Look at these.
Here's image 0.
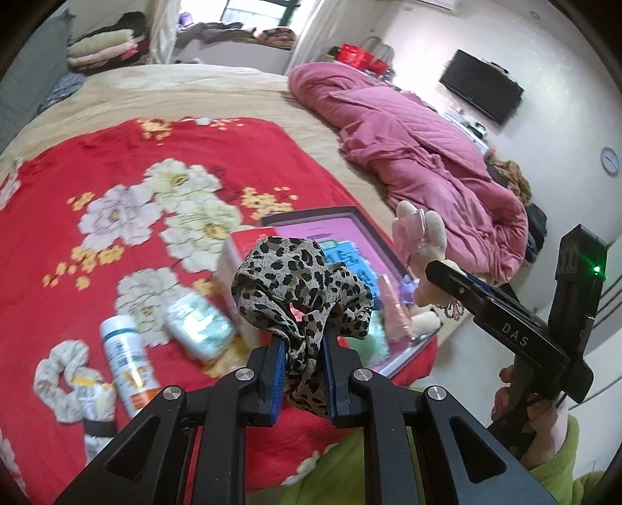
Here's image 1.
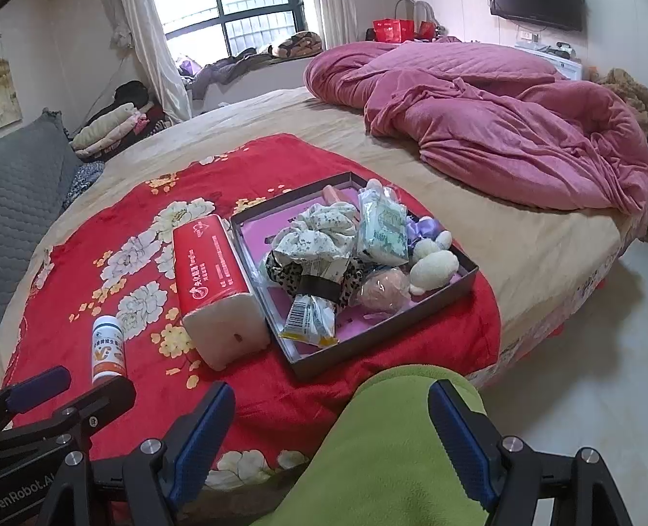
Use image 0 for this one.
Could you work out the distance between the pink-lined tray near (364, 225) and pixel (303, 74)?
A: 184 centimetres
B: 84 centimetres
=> B
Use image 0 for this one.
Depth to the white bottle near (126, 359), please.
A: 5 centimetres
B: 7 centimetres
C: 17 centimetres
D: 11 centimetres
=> C
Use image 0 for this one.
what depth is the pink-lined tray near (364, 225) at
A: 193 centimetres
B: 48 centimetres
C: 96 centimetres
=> B
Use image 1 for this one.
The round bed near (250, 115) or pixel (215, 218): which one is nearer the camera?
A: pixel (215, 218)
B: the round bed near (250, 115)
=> A
